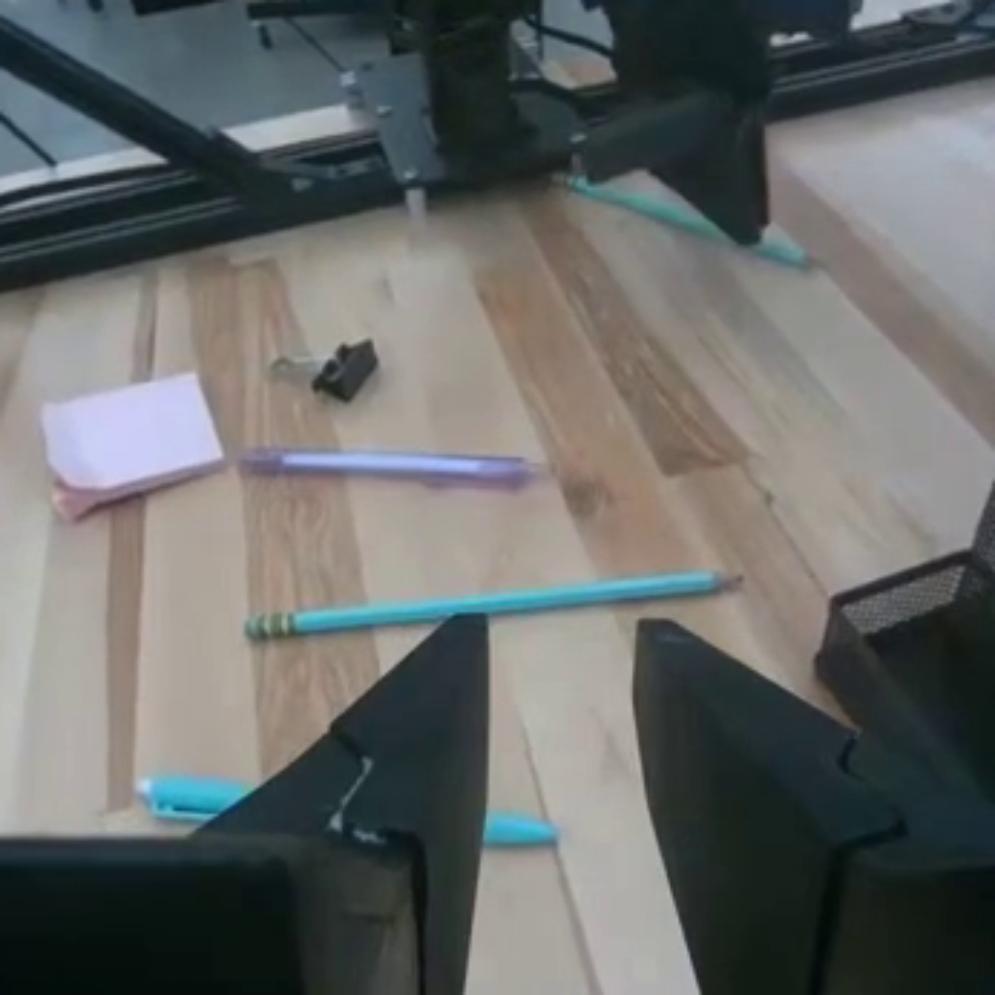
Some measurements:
Viewed through the wrist-mounted camera, the teal pen at pixel (179, 798) is displaced vertically from the gripper's boresight by 15 cm down.
With respect to the gripper tips, the lateral displacement of the teal pen at pixel (179, 798) is 11 cm left.
Only counting the approach direction, the teal pen at pixel (179, 798) is forward of the fingertip plane by 15 cm.
The off-center distance of the small black clip at pixel (346, 369) from the gripper centerline is 7 cm left.
In the pointing direction, the distance still to close between the jaws and the small black clip at pixel (346, 369) is 35 cm.
